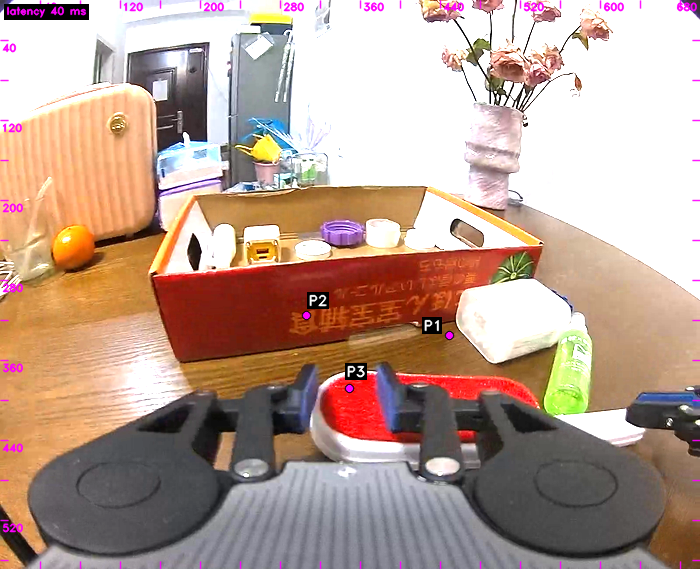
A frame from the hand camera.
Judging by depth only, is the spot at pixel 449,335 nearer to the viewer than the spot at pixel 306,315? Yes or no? no
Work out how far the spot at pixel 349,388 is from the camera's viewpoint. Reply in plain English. Seen from the camera, the spot at pixel 349,388 lies at a depth of 6.1 inches.
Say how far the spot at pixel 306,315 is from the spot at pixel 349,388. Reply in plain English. The spot at pixel 349,388 lies at a distance from the spot at pixel 306,315 of about 3.2 inches.
